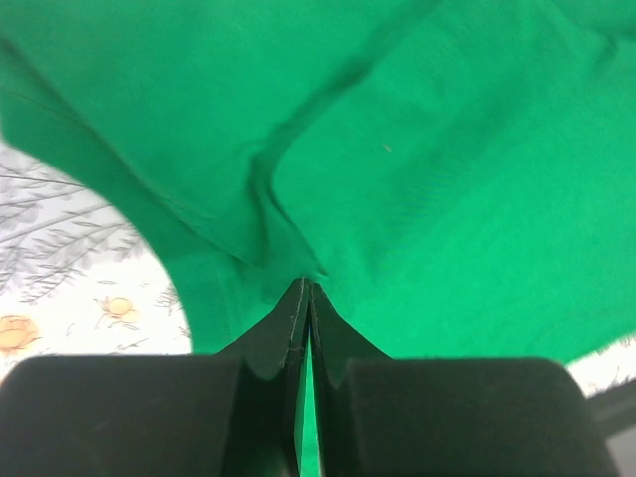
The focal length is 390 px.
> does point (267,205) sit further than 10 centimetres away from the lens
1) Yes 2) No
1) Yes
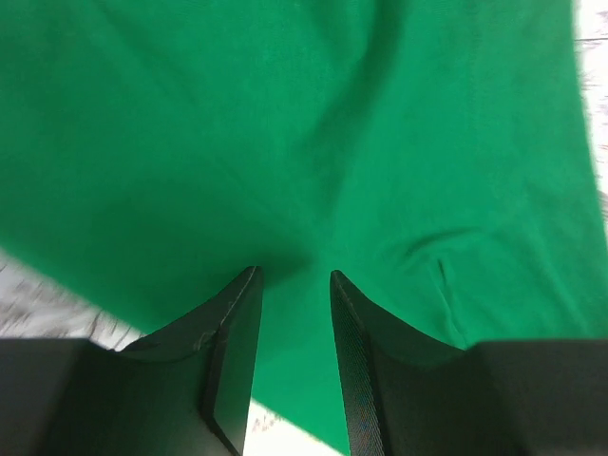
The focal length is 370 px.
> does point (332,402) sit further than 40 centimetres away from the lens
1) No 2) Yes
1) No
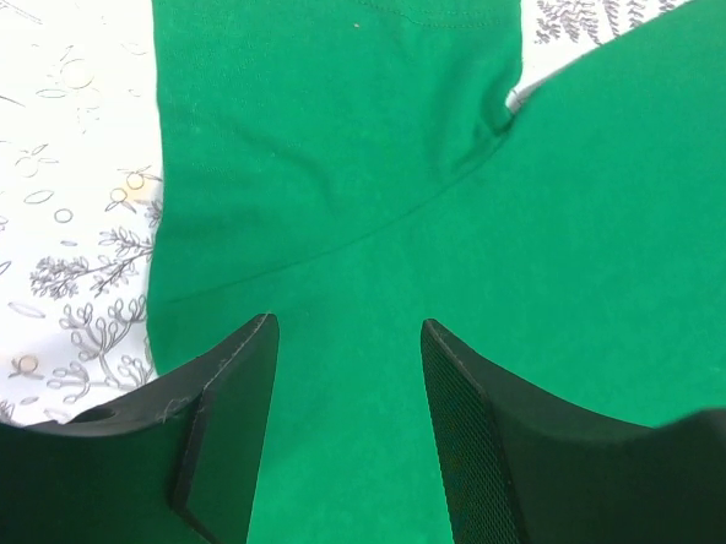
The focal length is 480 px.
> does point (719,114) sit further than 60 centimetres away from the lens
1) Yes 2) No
2) No
